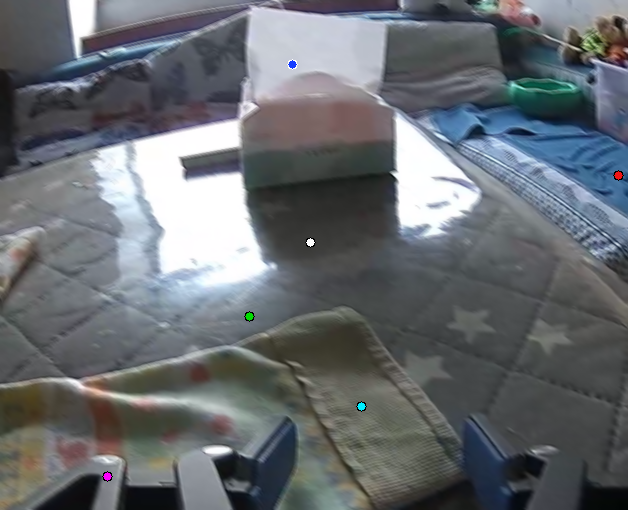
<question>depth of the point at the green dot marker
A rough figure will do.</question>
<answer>254 millimetres</answer>
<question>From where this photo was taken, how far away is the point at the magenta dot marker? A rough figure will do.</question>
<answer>80 millimetres</answer>
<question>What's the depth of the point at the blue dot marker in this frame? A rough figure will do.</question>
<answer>407 millimetres</answer>
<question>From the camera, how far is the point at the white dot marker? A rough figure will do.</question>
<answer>315 millimetres</answer>
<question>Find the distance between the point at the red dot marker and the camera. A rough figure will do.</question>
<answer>1150 millimetres</answer>
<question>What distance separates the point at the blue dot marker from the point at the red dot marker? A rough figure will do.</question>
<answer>1099 millimetres</answer>
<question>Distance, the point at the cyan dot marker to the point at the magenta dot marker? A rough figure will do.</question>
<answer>121 millimetres</answer>
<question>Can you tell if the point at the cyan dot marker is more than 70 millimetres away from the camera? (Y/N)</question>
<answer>Y</answer>
